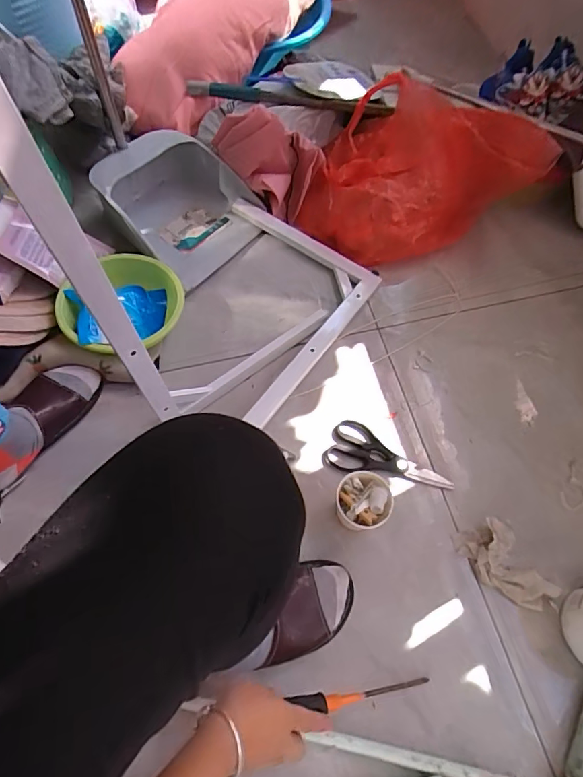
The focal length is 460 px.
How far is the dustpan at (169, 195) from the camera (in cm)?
86.5
